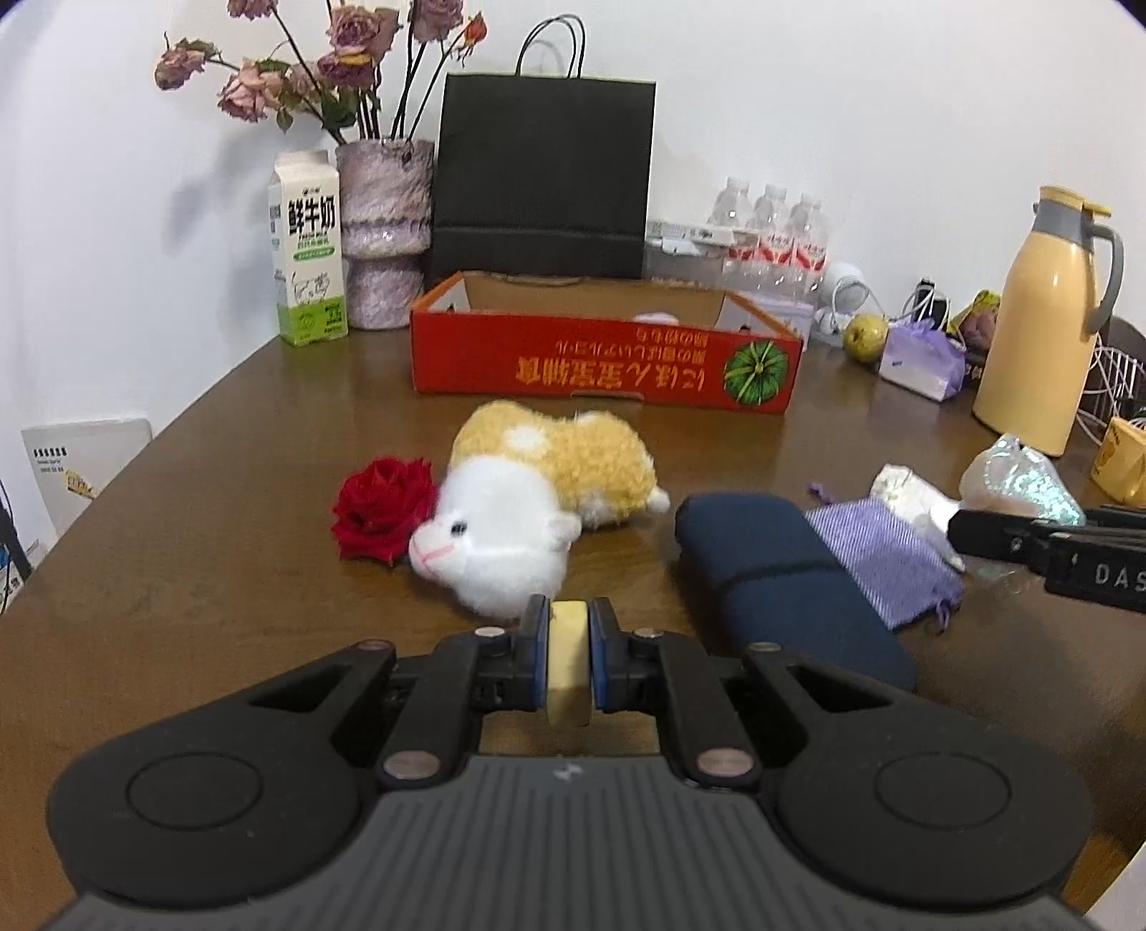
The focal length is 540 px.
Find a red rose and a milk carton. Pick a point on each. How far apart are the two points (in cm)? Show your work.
Red rose: pixel (384, 507), depth ≈ 23.1 cm
Milk carton: pixel (306, 248), depth ≈ 51.4 cm
Gap across the image ≈ 34.7 cm
Depth gap = 51.4 - 23.1 = 28.3 cm
Distance = √(gap across the image² + depth gap²) = √(34.7² + 28.3²) = 44.8 cm
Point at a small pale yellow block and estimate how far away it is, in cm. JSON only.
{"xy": [570, 663], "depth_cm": 11.0}
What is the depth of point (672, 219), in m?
0.695
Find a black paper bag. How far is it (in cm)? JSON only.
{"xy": [545, 180], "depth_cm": 55.7}
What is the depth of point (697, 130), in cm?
62.8
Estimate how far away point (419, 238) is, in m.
0.574
